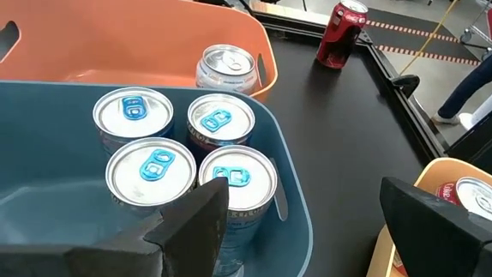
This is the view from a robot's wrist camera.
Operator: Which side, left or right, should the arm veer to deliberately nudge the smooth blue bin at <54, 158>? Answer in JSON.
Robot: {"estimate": "left"}
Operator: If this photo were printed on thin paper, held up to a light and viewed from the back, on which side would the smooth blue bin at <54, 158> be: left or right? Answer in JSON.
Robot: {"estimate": "right"}
